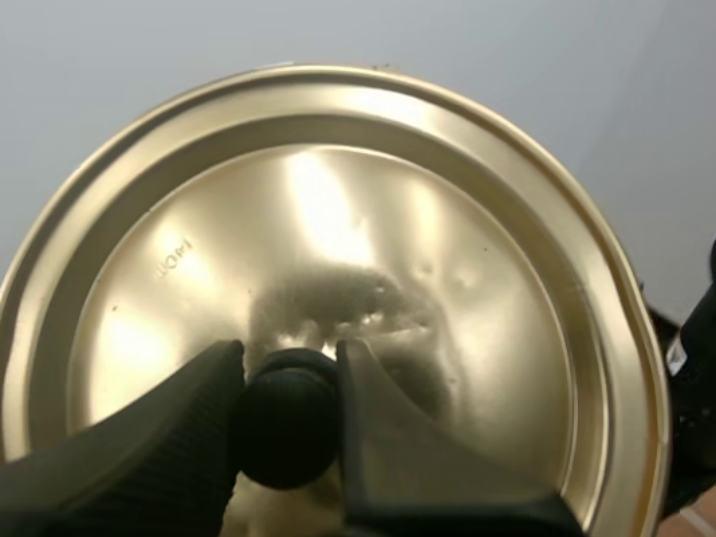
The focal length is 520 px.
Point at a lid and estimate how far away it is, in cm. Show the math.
Location: (290, 206)
Edge pixels: (23, 246), (652, 335)
Size in pixels = sqrt((652 - 23)^2 + (335 - 246)^2) = 635 px
Real size: about 16.1 cm
Depth = focal length * real size / size in pixels = 520 * 16.1 / 635 = 13.2 cm
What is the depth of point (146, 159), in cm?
13.9
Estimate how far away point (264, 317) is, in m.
0.14
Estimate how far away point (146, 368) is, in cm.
14.2
